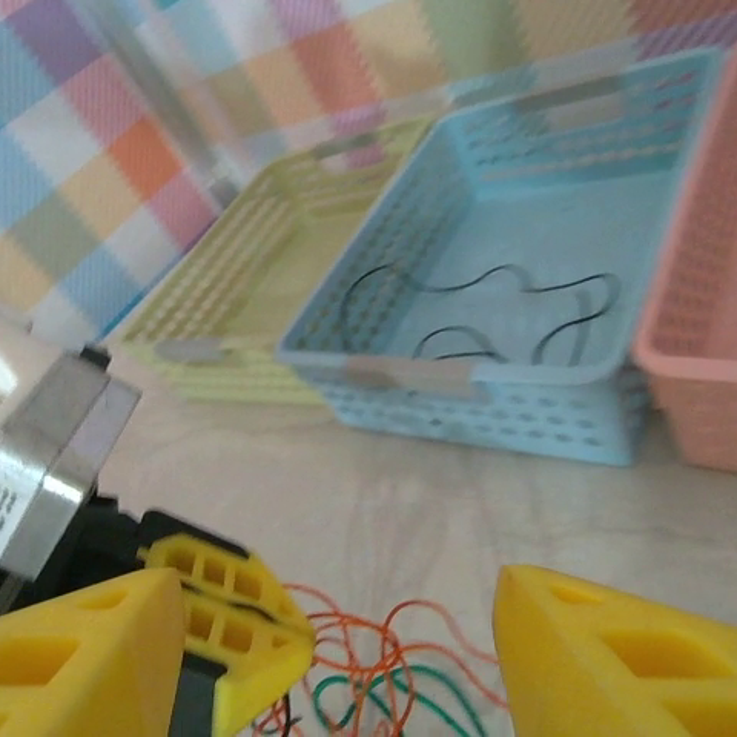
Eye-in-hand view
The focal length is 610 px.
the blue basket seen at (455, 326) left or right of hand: right
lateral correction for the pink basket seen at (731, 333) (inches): 9 to the right
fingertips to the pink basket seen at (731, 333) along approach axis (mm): 234
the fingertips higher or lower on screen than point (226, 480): lower
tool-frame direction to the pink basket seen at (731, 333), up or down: down
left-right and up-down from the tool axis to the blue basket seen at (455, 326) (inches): 4 to the right / 4 down
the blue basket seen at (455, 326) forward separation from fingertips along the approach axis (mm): 340
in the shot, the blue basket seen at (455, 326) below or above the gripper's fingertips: above
